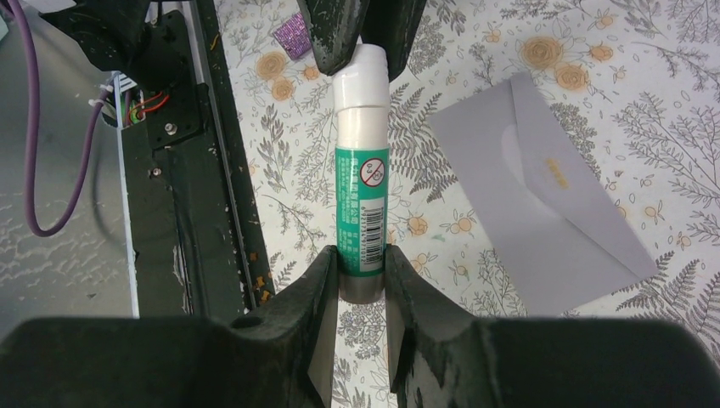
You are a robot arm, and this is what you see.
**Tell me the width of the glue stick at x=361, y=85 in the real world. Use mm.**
roughly 18 mm

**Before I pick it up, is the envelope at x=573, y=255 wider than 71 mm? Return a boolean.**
true

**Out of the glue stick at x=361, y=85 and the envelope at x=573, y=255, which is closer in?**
the glue stick

